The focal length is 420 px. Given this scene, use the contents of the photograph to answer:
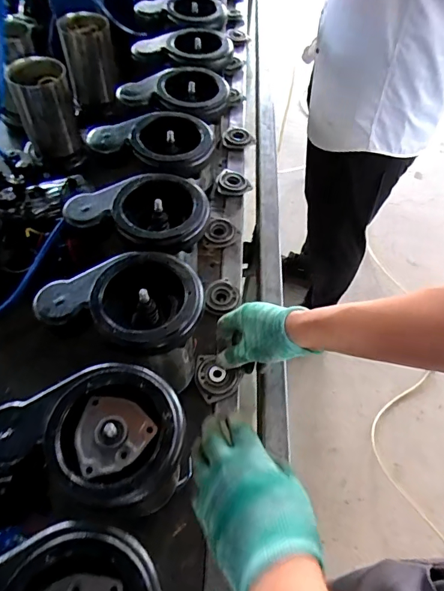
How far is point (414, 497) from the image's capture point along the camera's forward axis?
1.24 m

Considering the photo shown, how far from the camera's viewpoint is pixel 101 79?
799 mm

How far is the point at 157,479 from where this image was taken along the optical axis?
33.8 centimetres

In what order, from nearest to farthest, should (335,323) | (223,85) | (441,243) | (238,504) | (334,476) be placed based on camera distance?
(238,504)
(335,323)
(223,85)
(334,476)
(441,243)

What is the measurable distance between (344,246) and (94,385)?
3.330ft

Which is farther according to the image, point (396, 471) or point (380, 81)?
point (396, 471)

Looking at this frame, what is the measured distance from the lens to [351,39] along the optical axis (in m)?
0.76

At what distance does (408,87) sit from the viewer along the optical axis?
81.6 cm

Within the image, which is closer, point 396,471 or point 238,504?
point 238,504

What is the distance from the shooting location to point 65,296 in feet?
1.40

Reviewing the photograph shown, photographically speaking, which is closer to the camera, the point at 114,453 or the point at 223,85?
the point at 114,453

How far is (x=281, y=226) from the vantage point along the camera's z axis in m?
1.76

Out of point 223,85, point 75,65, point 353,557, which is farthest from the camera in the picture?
point 353,557

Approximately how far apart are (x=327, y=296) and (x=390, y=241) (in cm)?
50.6

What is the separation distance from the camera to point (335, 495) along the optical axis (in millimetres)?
1248

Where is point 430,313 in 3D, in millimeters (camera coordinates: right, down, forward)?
(203, 17, 407)

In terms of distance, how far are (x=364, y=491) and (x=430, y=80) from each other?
1103mm

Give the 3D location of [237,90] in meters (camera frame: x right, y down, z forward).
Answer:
(0.035, -0.457, 0.929)

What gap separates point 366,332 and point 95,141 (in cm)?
42.0

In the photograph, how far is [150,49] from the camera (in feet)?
2.33

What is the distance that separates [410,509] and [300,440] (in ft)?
1.19

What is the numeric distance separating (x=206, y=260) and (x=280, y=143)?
1.40m

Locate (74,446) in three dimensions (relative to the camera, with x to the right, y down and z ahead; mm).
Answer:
(-126, 129, 355)
